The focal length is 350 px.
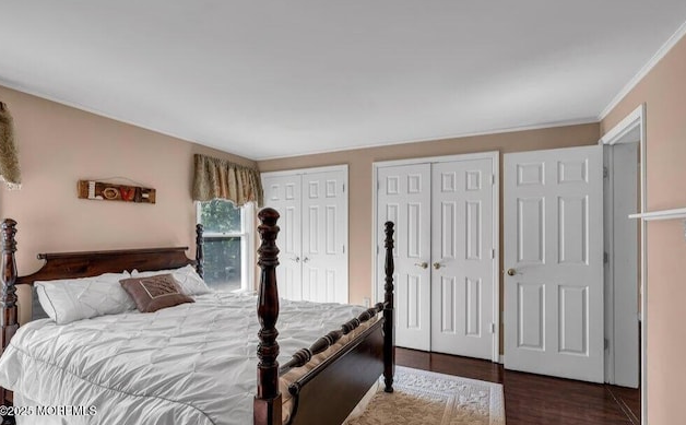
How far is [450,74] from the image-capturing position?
2.33 metres

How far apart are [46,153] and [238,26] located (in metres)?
2.04

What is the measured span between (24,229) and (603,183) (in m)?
4.64

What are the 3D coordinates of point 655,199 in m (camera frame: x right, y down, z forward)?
(1.92, -0.08, 2.14)

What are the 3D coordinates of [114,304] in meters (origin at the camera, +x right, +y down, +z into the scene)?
(-1.75, 0.70, 2.69)

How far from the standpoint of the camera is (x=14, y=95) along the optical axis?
2532 millimetres

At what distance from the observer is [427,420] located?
2468 mm

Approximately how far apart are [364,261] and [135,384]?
9.72ft

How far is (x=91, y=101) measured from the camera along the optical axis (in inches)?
111

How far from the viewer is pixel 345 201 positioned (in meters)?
4.39

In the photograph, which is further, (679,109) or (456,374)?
(456,374)

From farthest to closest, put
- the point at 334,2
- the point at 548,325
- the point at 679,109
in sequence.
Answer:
the point at 548,325 > the point at 679,109 > the point at 334,2

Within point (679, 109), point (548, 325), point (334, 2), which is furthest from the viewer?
point (548, 325)

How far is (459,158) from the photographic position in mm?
3761

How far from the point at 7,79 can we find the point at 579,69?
12.6ft

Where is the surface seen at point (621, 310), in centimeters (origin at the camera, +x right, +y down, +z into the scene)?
(239, 85, 301)

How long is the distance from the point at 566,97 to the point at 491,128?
34.0 inches

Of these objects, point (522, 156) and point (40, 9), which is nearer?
point (40, 9)

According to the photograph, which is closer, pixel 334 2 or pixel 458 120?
pixel 334 2

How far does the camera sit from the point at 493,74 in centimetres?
233

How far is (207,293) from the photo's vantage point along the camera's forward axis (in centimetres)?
339

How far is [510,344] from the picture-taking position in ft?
11.0

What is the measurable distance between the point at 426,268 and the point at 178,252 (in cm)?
266
